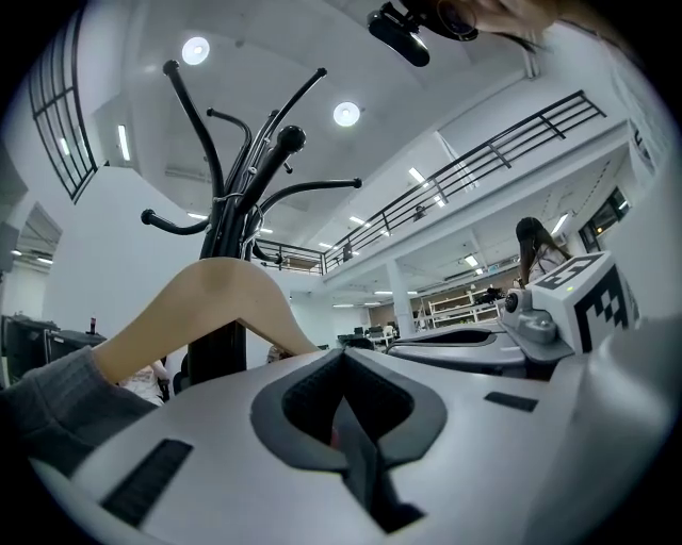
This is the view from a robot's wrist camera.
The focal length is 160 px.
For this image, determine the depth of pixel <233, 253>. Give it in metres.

Pixel <233, 253> has a depth from the camera of 0.17 m.

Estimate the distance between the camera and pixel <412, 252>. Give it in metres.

From the viewpoint of this photo, pixel <412, 252> is 3.08 m away.

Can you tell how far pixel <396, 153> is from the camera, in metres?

The distance from the camera to pixel <396, 153> comes out to 3.79 m.

